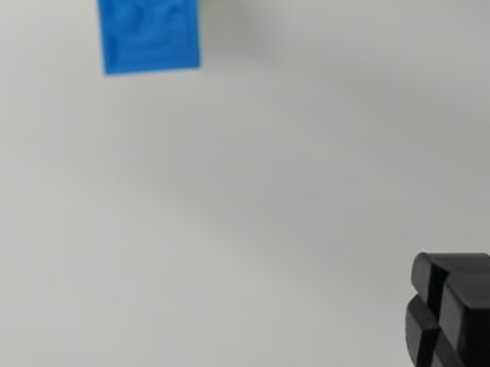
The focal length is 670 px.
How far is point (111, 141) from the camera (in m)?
0.493
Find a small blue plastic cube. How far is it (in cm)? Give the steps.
Location: (148, 0)
Opposite edges: (100, 20), (195, 13)
Apparent size = √((195 − 100)² + (20 − 13)²) = 95 px
Actual size ≈ 5.2 cm
Distance = focal length × actual size ÷ apparent size = 670 × 5.2 ÷ 95 = 36.7 cm
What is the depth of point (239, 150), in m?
0.495
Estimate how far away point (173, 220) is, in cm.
51.1
